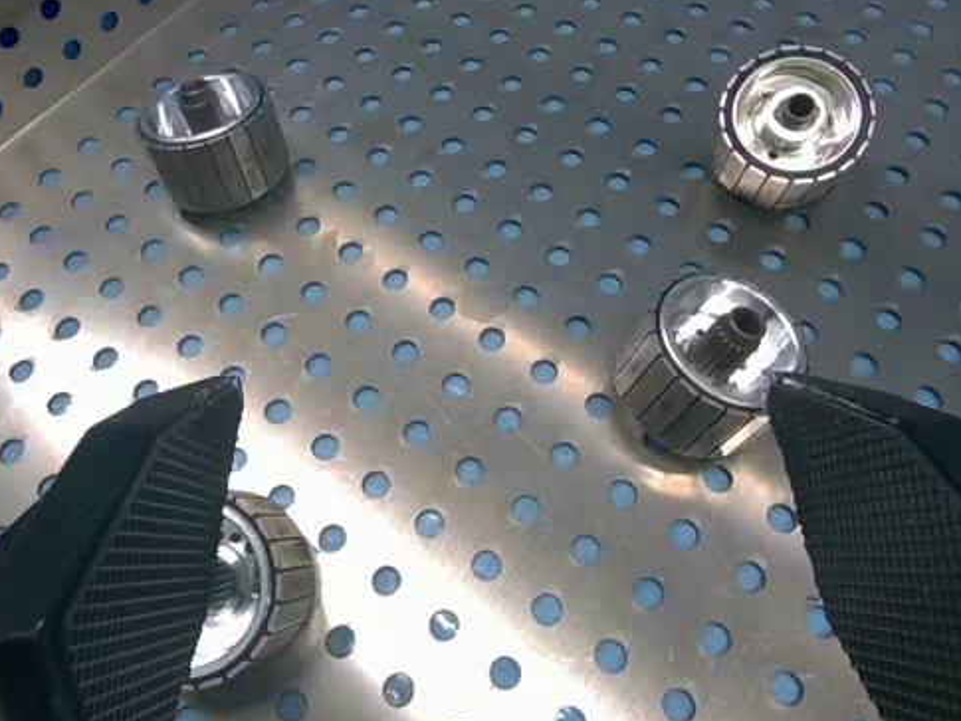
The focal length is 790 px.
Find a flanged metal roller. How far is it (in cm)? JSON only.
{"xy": [696, 363], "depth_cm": 17.0}
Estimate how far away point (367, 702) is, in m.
0.164
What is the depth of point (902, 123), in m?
0.246
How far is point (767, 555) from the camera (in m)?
0.178
